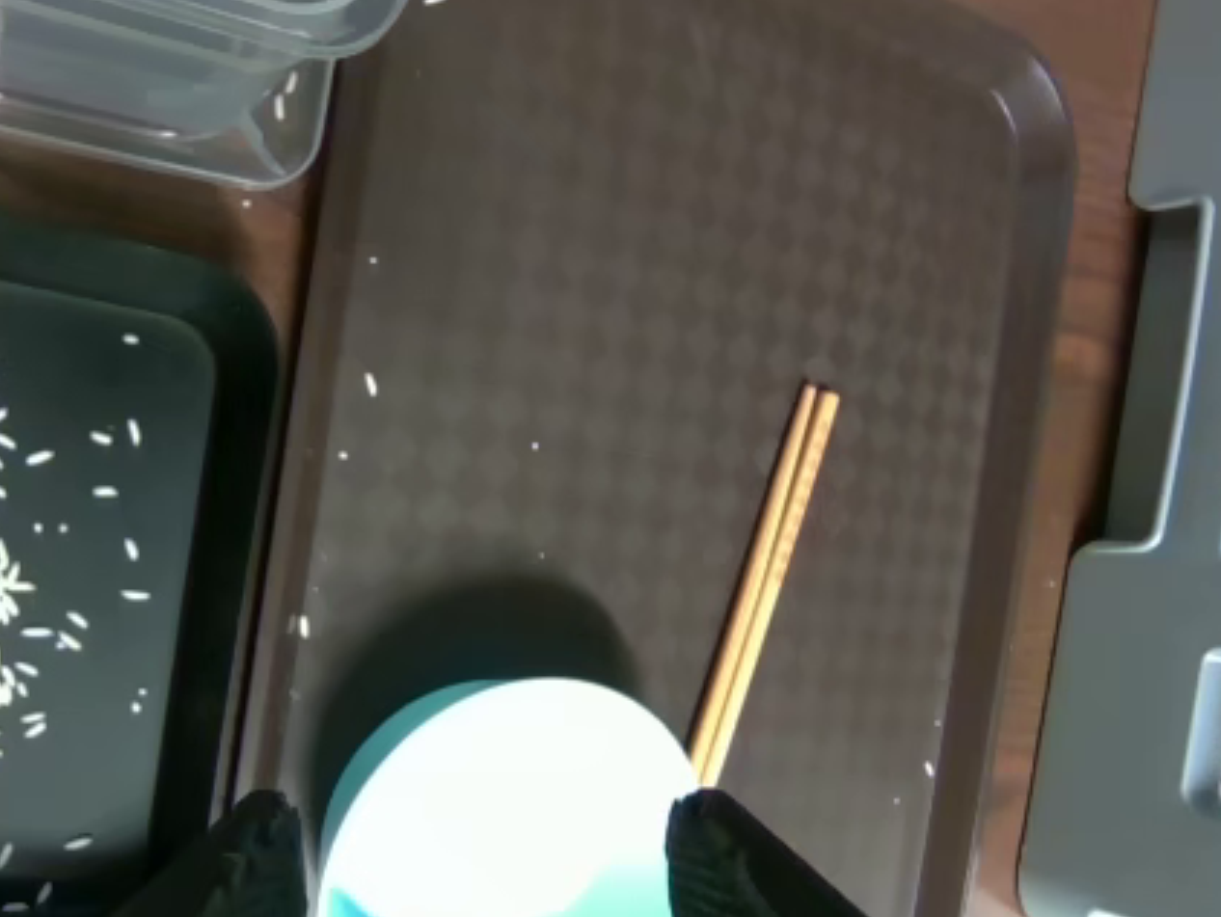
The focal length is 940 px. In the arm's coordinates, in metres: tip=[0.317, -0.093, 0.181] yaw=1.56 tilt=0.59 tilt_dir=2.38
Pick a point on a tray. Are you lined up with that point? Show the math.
Tray: at (707, 201)
Spot straight below the gripper: (204, 605)
Error right in the image ≈ 0.169 m
Error up in the image ≈ 0.132 m
Image right, in the arm's axes = (cos(yaw), sin(yaw)) = (cos(1.56), sin(1.56)) = (0.011, 1.000)
Image up, in the arm's axes = (-sin(yaw), cos(yaw)) = (-1.000, 0.011)
Move = error right × image right + error up × image up = 0.169 × (0.011, 1.000) + 0.132 × (-1.000, 0.011) = (-0.130, 0.170) m
New position = tip + move = (0.317, -0.093) + (-0.130, 0.170) = (0.187, 0.077) m
Length of the move = √((-0.130)² + 0.170²) = 0.214 m
Lined up (within 0.02 m)? 0.214 ≥ 0.02, so no
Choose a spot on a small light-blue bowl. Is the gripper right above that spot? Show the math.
Small light-blue bowl: at (493, 892)
Spot straight below the gripper: (204, 605)
Error right in the image ≈ 0.091 m
Error up in the image ≈ -0.099 m
Image right, in the arm's axes = (cos(yaw), sin(yaw)) = (cos(1.56), sin(1.56)) = (0.011, 1.000)
Image up, in the arm's axes = (-sin(yaw), cos(yaw)) = (-1.000, 0.011)
Move = error right × image right + error up × image up = 0.091 × (0.011, 1.000) + (-0.099) × (-1.000, 0.011) = (0.100, 0.090) m
New position = tip + move = (0.317, -0.093) + (0.100, 0.090) = (0.417, -0.003) m
Length of the move = √(0.100² + 0.090²) = 0.135 m
Lined up (within 0.02 m)? 0.135 ≥ 0.02, so no
